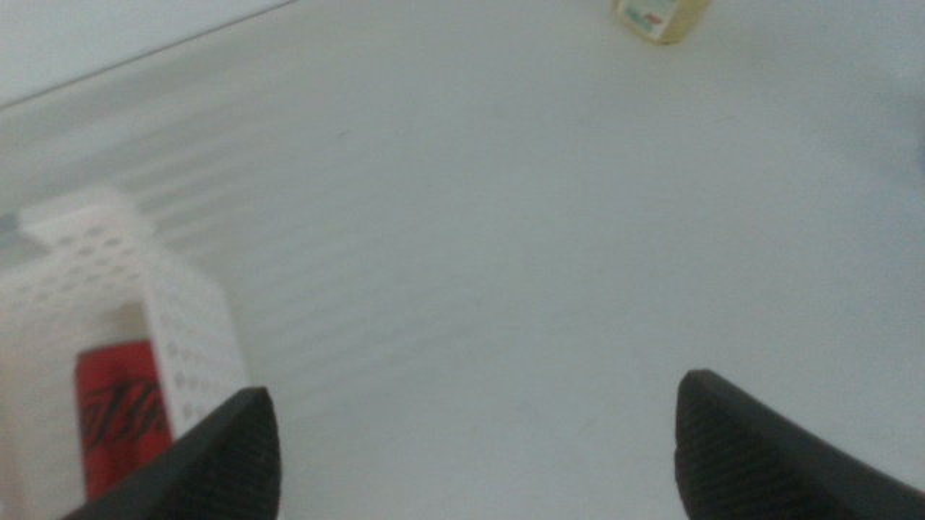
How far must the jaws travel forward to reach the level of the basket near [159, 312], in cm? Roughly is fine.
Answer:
The basket near [159, 312]: 19 cm.
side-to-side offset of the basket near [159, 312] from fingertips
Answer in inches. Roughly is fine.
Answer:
Probably 6 in left.
